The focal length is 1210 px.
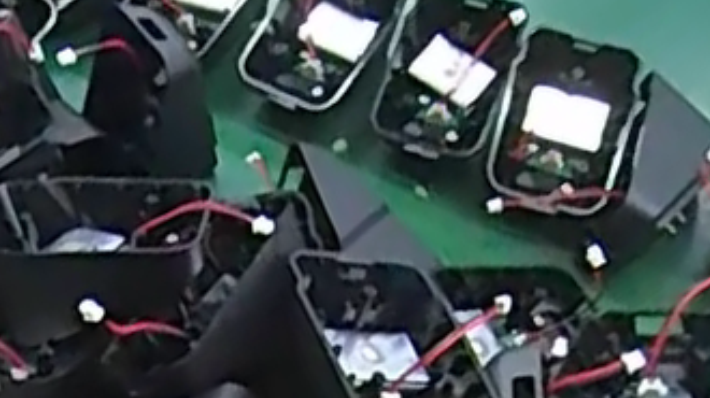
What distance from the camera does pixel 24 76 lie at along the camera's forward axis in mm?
388

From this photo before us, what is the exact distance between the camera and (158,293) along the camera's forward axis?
0.340m

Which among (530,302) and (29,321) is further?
(530,302)

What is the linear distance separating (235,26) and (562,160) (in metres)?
0.137

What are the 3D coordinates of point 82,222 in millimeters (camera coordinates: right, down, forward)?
(-84, 7, 369)

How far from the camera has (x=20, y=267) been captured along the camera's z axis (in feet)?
1.095

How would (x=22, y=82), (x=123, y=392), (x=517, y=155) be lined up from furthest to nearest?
1. (x=517, y=155)
2. (x=22, y=82)
3. (x=123, y=392)

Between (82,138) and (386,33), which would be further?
(386,33)

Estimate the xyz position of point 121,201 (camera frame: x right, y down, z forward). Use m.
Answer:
(-0.072, 0.001, 0.370)

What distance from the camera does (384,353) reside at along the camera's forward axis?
34.1 cm

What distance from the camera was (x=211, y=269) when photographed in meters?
0.360

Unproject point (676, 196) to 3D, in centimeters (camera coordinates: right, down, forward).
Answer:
(10.9, -0.1, 41.8)

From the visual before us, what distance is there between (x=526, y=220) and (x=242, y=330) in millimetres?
144

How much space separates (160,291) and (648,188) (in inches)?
6.74

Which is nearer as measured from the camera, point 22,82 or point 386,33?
point 22,82

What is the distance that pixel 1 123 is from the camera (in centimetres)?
38.3

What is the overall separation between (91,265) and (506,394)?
0.117m

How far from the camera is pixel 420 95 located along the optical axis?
466 mm

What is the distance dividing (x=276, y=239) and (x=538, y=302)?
0.099 meters

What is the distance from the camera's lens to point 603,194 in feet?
1.406

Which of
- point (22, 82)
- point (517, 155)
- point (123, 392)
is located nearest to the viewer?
point (123, 392)

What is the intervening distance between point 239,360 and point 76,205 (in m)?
0.083

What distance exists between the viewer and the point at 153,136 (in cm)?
42.1
